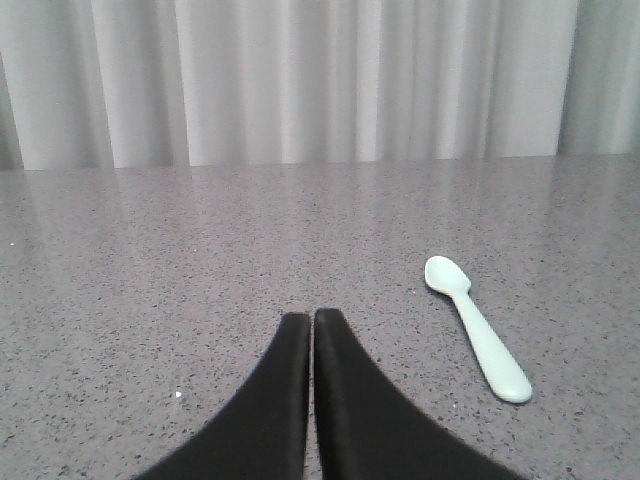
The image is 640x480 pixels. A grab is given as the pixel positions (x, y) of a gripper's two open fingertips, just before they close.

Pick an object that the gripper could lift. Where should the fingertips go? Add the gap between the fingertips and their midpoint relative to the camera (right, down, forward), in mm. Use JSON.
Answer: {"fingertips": [[441, 321], [493, 319]], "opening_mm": 35, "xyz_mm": [108, 70, 339]}

